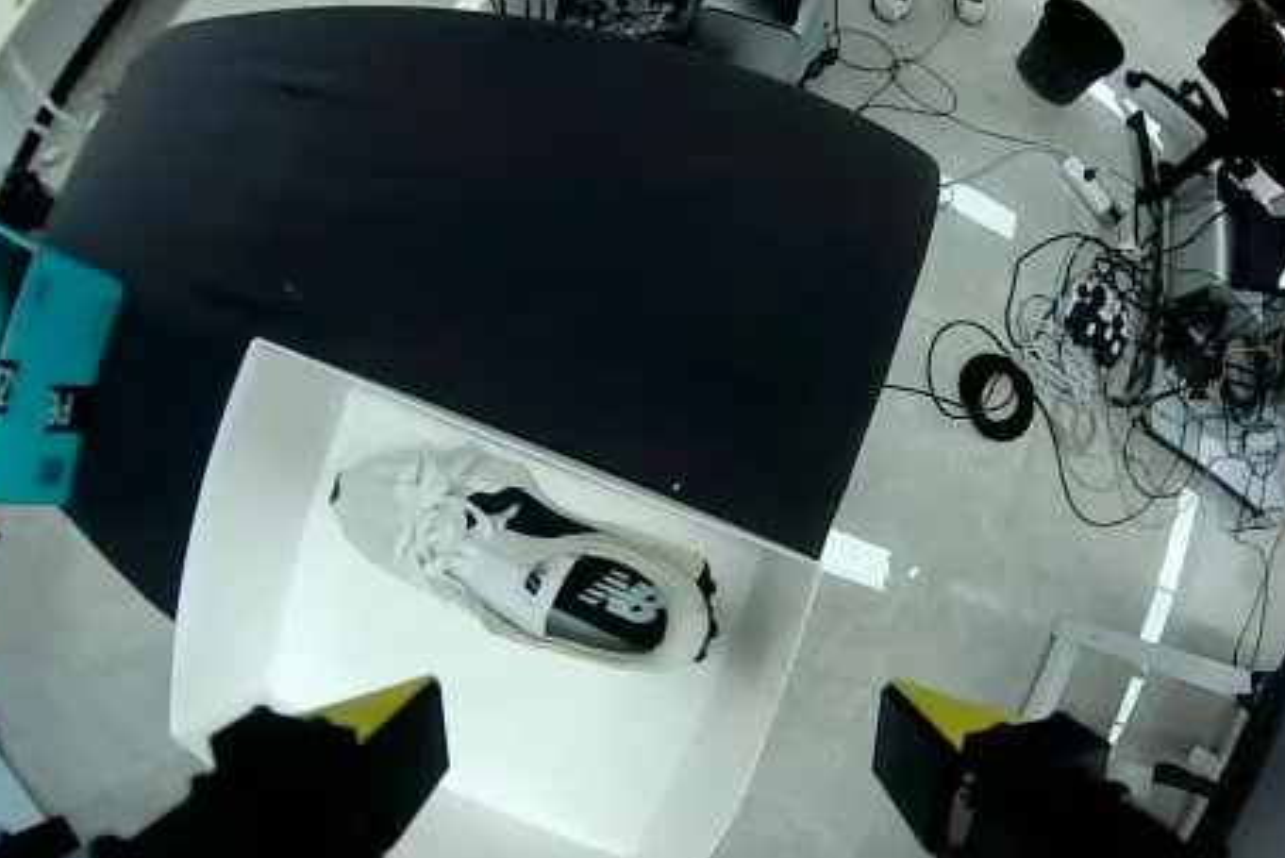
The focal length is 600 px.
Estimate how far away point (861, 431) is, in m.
0.442
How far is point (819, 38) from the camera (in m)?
1.078
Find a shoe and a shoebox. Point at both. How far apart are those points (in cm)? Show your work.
Shoe: at (457, 522), depth ≈ 37.2 cm
Shoebox: at (590, 794), depth ≈ 44.2 cm
Gap across the image ≈ 24.1 cm
Depth gap = 44.2 - 37.2 = 7.0 cm
Total distance = sqrt(gap across the image^2 + depth gap^2) = sqrt(24.1^2 + 7.0^2) = 25.1 cm
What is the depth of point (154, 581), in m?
0.460
